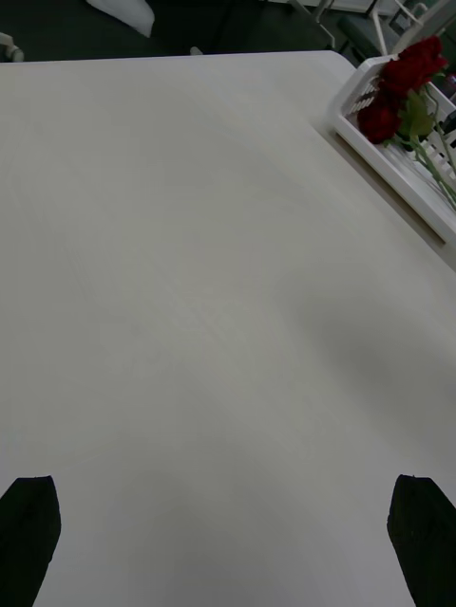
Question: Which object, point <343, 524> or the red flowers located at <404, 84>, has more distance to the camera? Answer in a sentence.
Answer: Of point <343, 524> and the red flowers located at <404, 84>, the one farther from the camera is the red flowers located at <404, 84>.

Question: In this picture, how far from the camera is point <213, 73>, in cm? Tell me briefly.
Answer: Point <213, 73> is at a depth of 59.9cm.

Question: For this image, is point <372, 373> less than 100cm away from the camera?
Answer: yep

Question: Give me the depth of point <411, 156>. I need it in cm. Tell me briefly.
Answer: Measured from the camera, point <411, 156> is 78.7cm away.

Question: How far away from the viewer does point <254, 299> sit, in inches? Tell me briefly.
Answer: Point <254, 299> sits 15.7in from the camera.

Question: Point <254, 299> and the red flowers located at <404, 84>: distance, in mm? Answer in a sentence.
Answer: The actual distance between point <254, 299> and the red flowers located at <404, 84> is close to 553mm.

